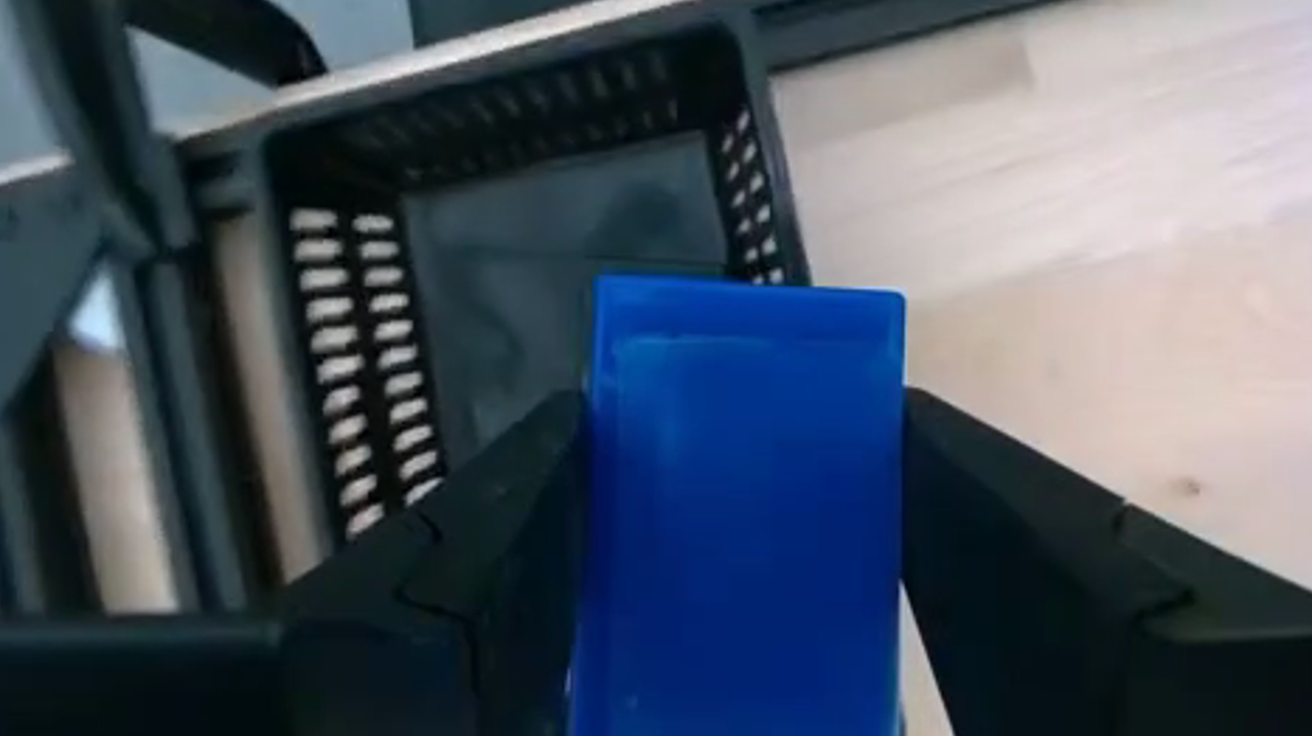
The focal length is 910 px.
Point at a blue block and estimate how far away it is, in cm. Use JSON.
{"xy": [745, 403], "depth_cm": 9.4}
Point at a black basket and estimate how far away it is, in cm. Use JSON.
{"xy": [571, 164], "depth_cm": 23.8}
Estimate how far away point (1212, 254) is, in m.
0.220
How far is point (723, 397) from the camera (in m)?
0.094
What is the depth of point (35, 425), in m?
0.243
